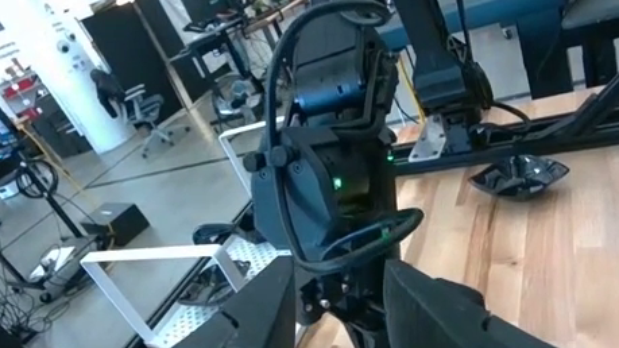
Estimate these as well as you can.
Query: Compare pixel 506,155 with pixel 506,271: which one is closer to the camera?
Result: Pixel 506,271
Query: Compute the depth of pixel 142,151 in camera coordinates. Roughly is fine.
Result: About 5.0 metres
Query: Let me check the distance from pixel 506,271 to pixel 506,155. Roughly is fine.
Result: About 0.2 metres
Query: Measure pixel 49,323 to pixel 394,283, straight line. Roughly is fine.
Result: About 3.2 metres
